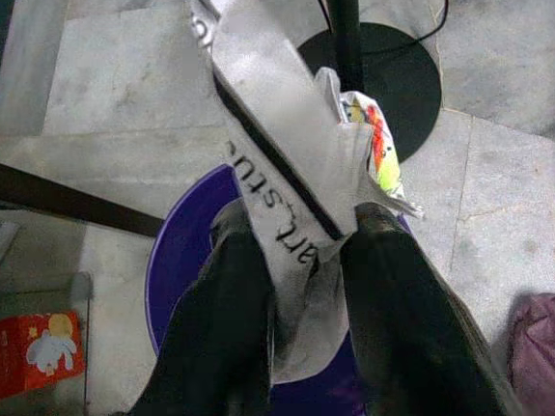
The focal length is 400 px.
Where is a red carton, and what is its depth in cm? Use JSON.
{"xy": [24, 349], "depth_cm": 59.9}
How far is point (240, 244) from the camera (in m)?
0.07
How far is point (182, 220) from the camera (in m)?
0.41
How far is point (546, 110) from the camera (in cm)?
61.2
